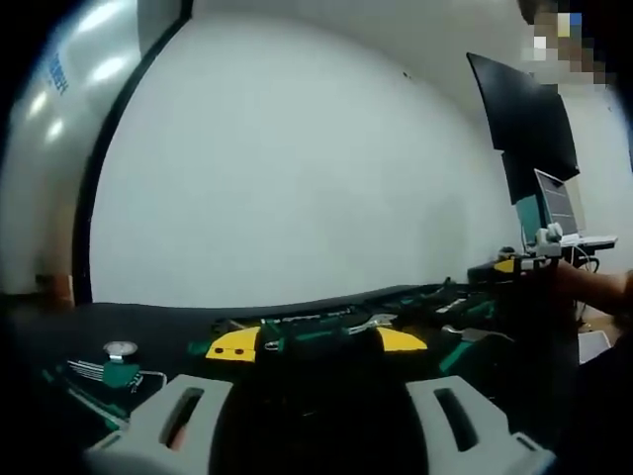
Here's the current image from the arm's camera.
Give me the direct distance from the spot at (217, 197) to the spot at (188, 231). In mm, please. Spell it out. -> one hundred thirty-five millimetres
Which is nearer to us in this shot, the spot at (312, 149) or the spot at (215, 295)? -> the spot at (215, 295)
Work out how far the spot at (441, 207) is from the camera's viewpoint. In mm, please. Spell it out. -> one thousand fifty-four millimetres
